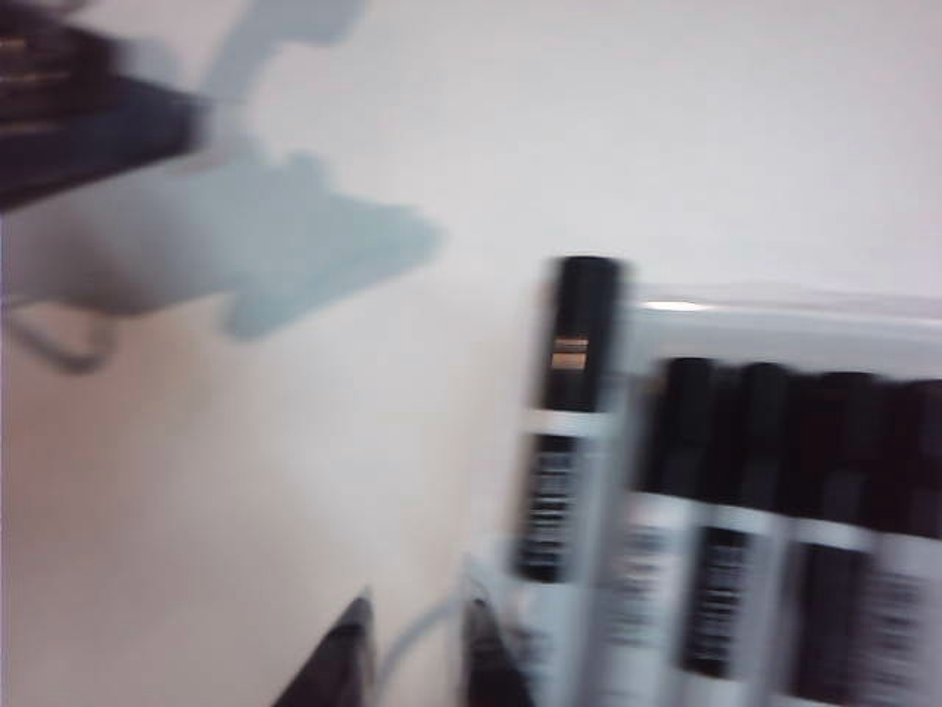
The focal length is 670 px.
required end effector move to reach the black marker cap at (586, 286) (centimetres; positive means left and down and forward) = -3.2, -1.2, 8.1
